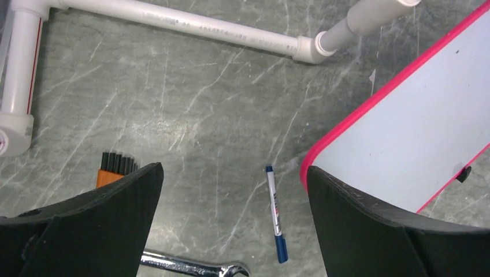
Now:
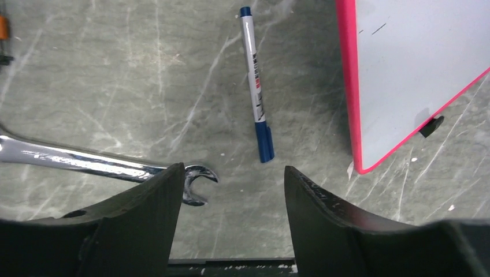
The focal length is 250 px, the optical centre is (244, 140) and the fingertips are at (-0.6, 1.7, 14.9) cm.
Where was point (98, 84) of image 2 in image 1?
[180, 213]
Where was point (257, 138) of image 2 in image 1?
[276, 246]
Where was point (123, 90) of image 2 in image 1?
[194, 216]
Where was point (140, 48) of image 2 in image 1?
[206, 191]
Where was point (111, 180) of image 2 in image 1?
[180, 275]
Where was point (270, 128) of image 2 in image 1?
[284, 239]
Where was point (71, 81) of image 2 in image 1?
[165, 211]
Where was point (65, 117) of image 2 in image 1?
[158, 233]
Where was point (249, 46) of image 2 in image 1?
[271, 189]
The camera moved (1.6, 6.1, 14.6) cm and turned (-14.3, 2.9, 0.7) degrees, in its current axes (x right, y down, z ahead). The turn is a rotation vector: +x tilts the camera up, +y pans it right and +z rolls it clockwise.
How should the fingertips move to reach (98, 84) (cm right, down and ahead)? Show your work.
Match in image 1: (180, 213)
Lens distortion: small
With the camera's turn undone = (180, 213) rotated by (14.3, -2.9, -0.7) degrees = (170, 150)
Disparity in x = 170 − 98 = 72 px
Pixels from centre = 170 − 244 = -74 px
Depth = (focal length × move right − pixels from centre × move ahead) ÷ disparity = (250 × 1.6 − (-74) × 14.6) ÷ 72 = (400 − (-1080.4)) ÷ 72 = 1480.4 ÷ 72 = 20.6 cm
Right of the camera = (x − centre x) × depth ÷ focal length = (98 − 244) × 20.6 ÷ 250 = -12.0 cm
Down from the camera = (y − centre y) × depth ÷ focal length = (84 − 140) × 20.6 ÷ 250 = -4.6 cm
From the fingertips = (right, down, depth) − fingertips = (-12.0, -4.6, 20.6) − (-0.6, 1.7, 14.9) = (-11.4, -6.3, 5.7) cm
Would the fingertips close on that exact spot? no
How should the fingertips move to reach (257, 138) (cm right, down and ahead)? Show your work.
Match in image 1: (276, 246)
Lens distortion: small
With the camera's turn undone = (276, 246) rotated by (14.3, -2.9, -0.7) degrees = (262, 178)
Disparity in y = 178 − 138 = 40 px
Pixels from centre = 178 − 140 = 38 px
Depth = (focal length × move down − pixels from centre × move ahead) ÷ disparity = (250 × 6.1 − 38 × 14.6) ÷ 40 = (1525 − 554.8) ÷ 40 = 970.2 ÷ 40 = 24.3 cm
Right of the camera = (x − centre x) × depth ÷ focal length = (257 − 244) × 24.3 ÷ 250 = 1.3 cm
Down from the camera = (y − centre y) × depth ÷ focal length = (138 − 140) × 24.3 ÷ 250 = -0.2 cm
From the fingertips = (right, down, depth) − fingertips = (1.3, -0.2, 24.3) − (-0.6, 1.7, 14.9) = (1.9, -1.9, 9.4) cm
Would the fingertips close on that exact spot? no
